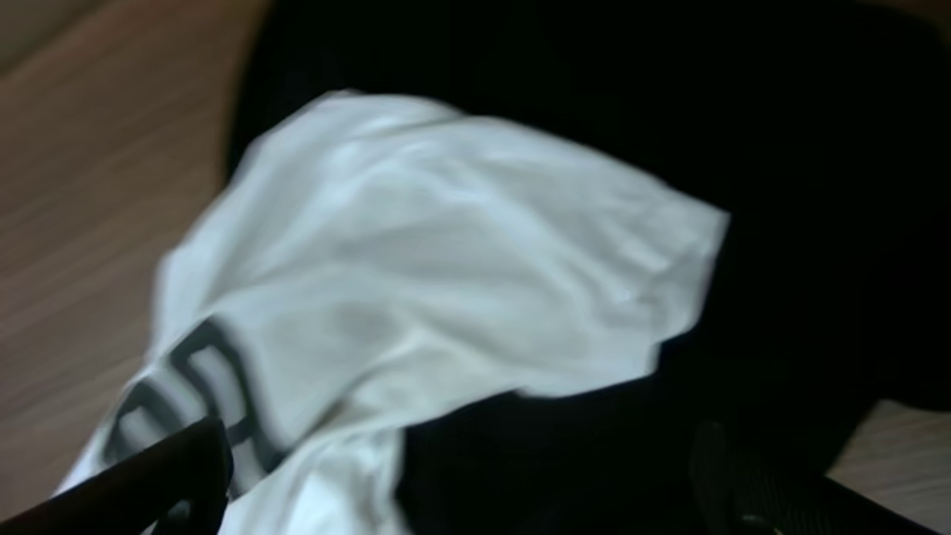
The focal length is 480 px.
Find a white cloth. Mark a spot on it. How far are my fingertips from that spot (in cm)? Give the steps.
Where the fingertips would meet: at (470, 442), depth ≈ 9.5 cm
White cloth: at (434, 260), depth ≈ 23.8 cm
Ahead = object depth - fingertip depth = 23.8 - 9.5 = 14.3 cm
Right of the fingertips ≈ -1.8 cm
Down from the fingertips ≈ -3.7 cm
Total distance = √(ahead² + right² + down²) = √(14.3² + (-1.8)² + (-3.7)²) = 14.9 cm
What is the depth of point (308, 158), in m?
0.257
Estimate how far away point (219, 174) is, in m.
0.290
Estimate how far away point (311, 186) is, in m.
0.255
